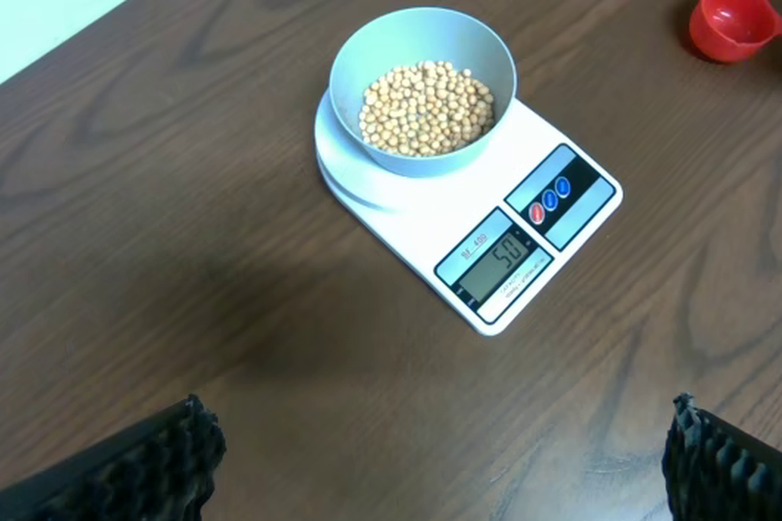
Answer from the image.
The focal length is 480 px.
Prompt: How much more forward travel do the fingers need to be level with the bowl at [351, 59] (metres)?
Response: around 0.281 metres

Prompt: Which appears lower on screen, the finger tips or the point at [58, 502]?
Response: the point at [58, 502]

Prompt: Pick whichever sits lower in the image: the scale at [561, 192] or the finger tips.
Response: the finger tips

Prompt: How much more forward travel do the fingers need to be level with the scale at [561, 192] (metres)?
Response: around 0.267 metres

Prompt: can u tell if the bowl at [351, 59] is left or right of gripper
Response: left

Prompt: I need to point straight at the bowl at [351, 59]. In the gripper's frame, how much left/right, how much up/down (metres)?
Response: left by 0.063 metres, up by 0.056 metres

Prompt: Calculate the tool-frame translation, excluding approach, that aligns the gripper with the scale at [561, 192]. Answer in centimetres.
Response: right by 8.6 centimetres, down by 3.3 centimetres

